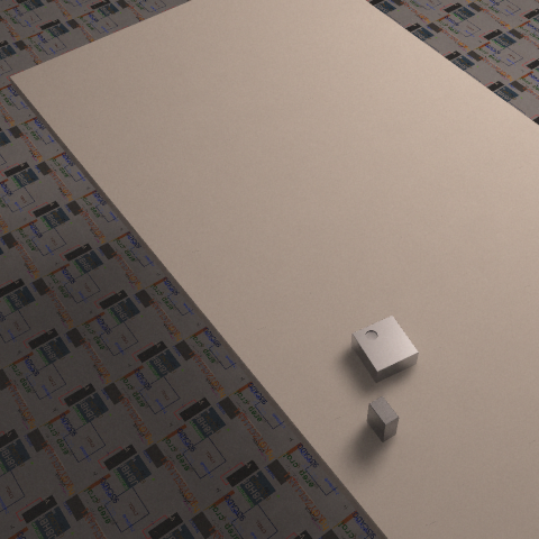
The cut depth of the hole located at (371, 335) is 0.004 metres.
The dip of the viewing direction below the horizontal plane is 52 degrees.
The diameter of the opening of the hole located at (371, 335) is 0.019 metres.
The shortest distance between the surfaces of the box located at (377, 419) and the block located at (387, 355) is 0.052 metres.
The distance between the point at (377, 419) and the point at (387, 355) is 0.115 metres.
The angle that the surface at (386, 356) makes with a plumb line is 90 degrees.
